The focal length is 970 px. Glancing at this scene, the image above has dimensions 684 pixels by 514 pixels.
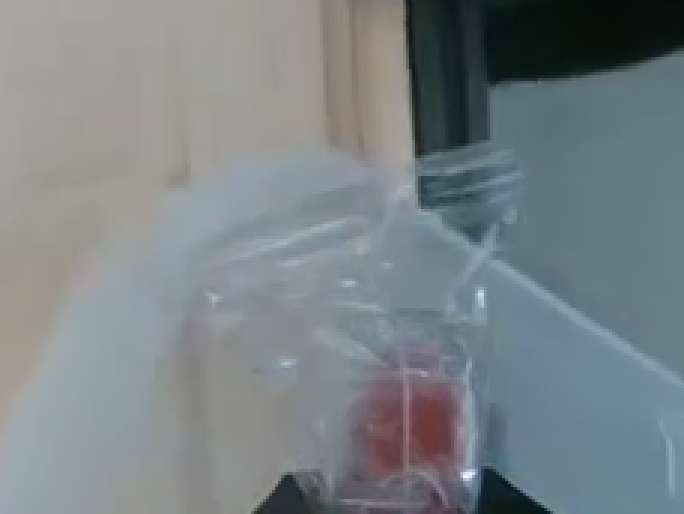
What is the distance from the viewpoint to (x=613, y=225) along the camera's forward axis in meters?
1.265

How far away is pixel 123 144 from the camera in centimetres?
18.2

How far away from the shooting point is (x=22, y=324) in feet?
0.565

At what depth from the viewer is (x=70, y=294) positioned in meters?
0.177

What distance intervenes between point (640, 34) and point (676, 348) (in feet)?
2.326

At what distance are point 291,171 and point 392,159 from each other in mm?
25

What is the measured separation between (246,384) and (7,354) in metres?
0.049

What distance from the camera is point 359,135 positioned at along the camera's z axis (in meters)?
0.210

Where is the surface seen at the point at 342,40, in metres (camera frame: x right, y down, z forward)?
(0.000, -0.045, 0.207)

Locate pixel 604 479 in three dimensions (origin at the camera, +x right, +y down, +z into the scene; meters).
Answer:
(0.047, 0.040, 0.174)

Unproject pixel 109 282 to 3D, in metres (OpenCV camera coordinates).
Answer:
(-0.044, 0.005, 0.181)

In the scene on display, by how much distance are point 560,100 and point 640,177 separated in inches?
6.71

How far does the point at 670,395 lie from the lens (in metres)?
0.171

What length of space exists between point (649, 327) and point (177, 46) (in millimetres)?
1210

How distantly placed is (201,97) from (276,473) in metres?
0.078

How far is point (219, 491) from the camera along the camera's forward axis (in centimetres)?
19.3

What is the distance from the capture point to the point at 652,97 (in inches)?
51.13

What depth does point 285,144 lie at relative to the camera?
0.201m
